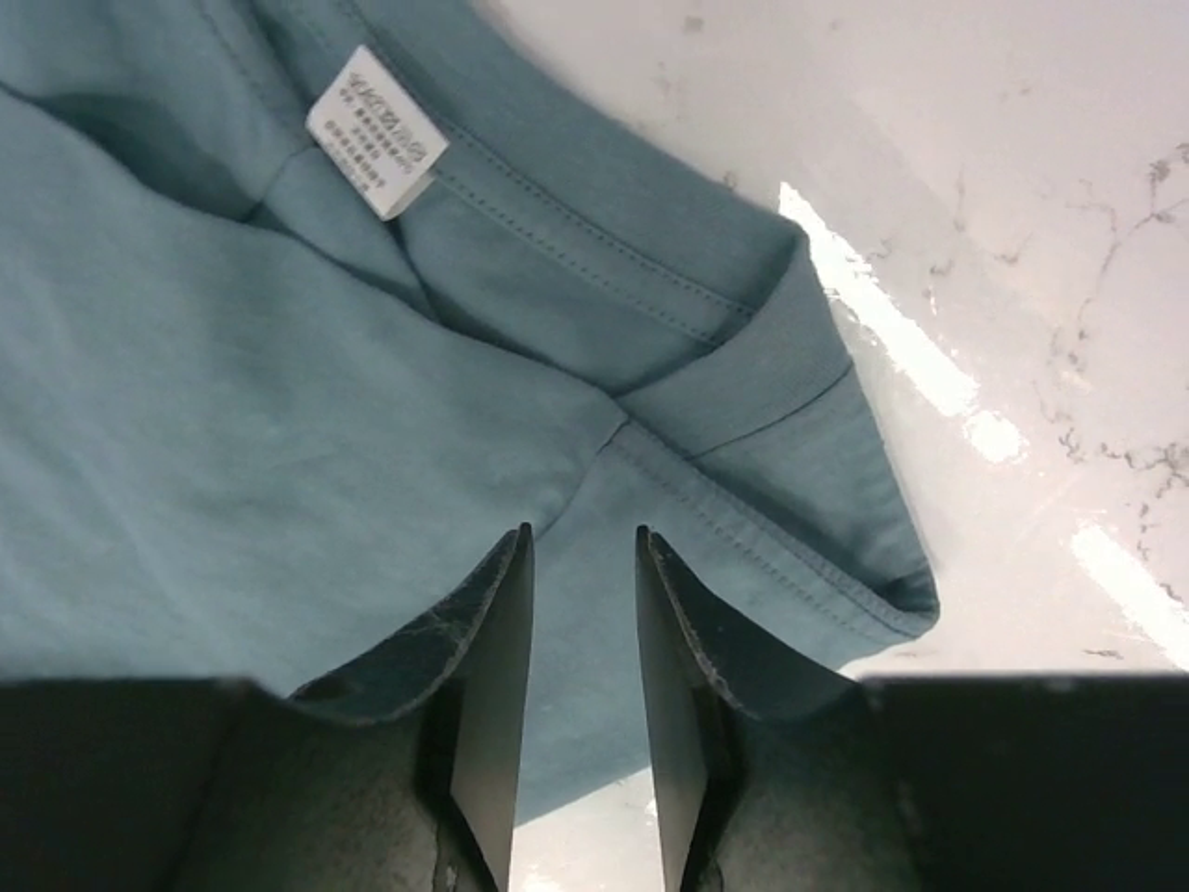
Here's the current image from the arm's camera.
Q: So the gripper opens to 6 centimetres. Is the white label at pixel 368,125 narrow enough for it? Yes or no?
A: Yes
Q: camera frame: the location of the cloth at pixel 283,404 relative to the white label at pixel 368,125, as left/right, up/down, forward/back distances? Report lengths in cm.
A: 2.9 centimetres to the left, 5.2 centimetres down, 2.9 centimetres forward
